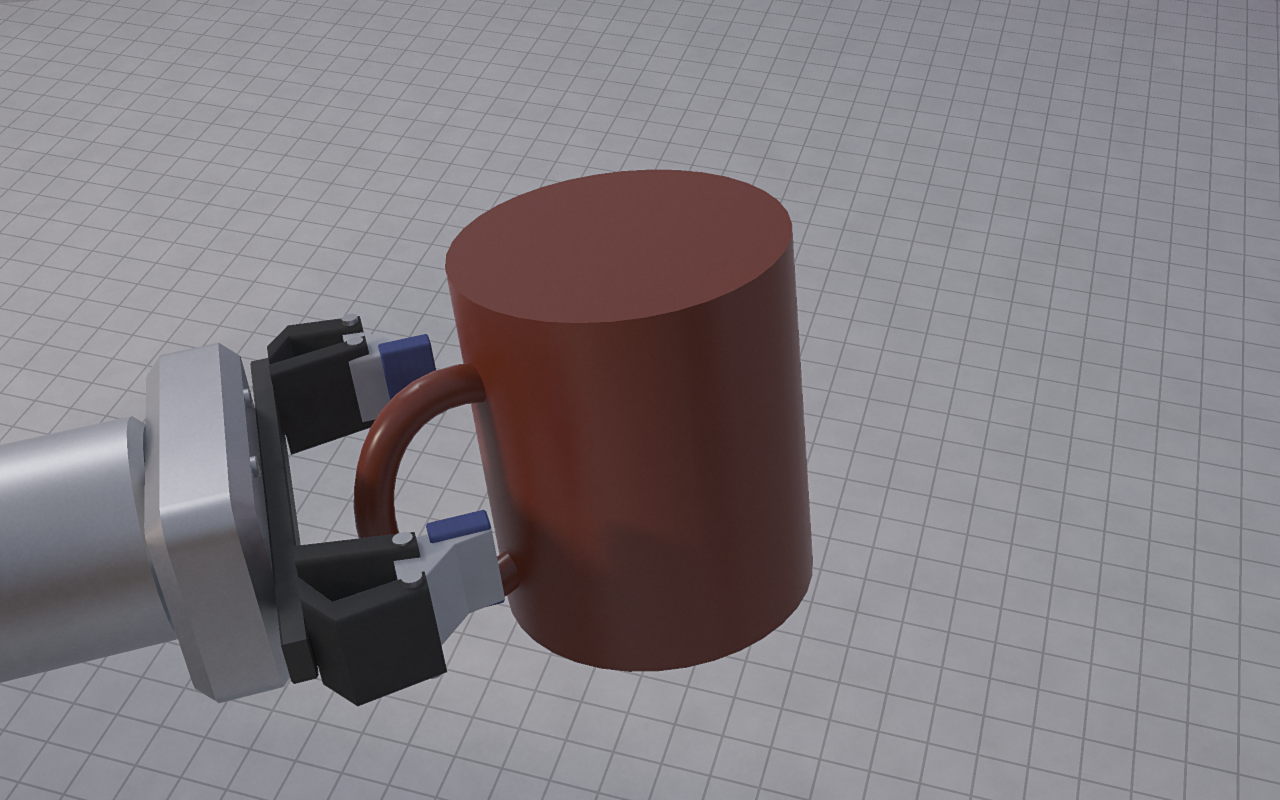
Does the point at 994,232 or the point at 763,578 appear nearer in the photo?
the point at 763,578

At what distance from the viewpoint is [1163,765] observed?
5.048ft

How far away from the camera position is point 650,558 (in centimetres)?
38.1

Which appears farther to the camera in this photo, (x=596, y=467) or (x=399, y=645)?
(x=596, y=467)

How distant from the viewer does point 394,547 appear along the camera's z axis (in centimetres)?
34.8

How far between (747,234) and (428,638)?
12.3cm

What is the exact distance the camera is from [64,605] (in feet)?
1.183

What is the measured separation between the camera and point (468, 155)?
235.4 cm

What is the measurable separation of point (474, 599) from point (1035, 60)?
7.834ft

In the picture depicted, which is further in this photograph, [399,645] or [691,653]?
[691,653]

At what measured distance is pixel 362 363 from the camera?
432 millimetres

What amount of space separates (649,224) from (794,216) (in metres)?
1.872

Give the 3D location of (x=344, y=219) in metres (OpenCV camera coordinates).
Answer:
(-0.420, -0.256, 2.229)

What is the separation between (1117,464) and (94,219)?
143.0cm

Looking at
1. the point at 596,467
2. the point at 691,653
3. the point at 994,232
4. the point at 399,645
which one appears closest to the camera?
the point at 399,645

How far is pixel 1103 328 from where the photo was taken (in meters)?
2.047

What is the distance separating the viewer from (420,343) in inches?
17.03

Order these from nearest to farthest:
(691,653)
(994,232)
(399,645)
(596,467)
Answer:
(399,645) < (596,467) < (691,653) < (994,232)

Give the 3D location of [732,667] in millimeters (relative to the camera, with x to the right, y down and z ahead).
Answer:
(96, 278, 1629)

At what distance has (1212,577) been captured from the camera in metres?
1.723

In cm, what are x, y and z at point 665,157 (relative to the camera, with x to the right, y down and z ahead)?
(3.8, -36.3, 235.0)

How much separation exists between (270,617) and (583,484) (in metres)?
0.078

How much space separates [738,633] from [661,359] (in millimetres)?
85
